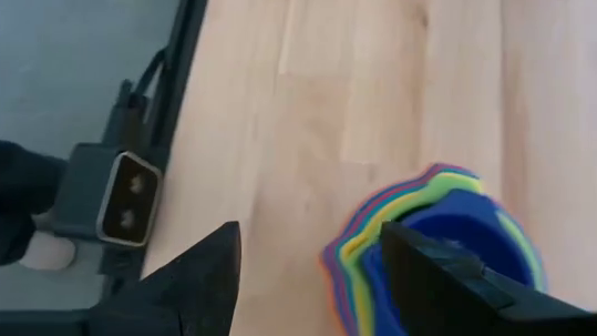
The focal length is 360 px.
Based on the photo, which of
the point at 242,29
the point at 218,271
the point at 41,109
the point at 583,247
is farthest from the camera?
the point at 41,109

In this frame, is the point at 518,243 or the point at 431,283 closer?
the point at 431,283

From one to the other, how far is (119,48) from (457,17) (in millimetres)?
1218

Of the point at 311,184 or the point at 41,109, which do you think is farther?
the point at 41,109

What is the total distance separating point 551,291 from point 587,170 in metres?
0.073

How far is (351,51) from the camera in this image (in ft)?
0.777

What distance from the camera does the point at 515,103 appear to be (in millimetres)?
223

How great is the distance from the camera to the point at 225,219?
0.207 metres

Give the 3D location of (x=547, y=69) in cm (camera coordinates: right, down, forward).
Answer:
(15.4, -6.1, 22.9)

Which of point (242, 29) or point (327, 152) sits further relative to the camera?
point (242, 29)

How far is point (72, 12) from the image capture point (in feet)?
4.114

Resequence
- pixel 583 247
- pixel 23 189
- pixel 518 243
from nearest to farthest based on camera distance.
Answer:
pixel 518 243 < pixel 583 247 < pixel 23 189

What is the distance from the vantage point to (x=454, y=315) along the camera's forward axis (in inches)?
2.80

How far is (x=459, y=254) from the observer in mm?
82

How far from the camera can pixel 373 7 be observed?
0.809 ft

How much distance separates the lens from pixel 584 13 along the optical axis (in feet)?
0.787

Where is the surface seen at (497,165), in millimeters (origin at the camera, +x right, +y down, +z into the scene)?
(115, -1, 212)

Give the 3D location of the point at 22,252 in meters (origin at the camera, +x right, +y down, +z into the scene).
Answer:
(-0.727, 0.222, 0.903)

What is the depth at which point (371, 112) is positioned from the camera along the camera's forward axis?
0.735 ft

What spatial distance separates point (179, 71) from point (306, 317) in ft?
0.565

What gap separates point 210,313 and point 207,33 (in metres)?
0.215

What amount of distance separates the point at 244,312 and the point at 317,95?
13.5 cm

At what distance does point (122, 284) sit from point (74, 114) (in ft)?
3.792
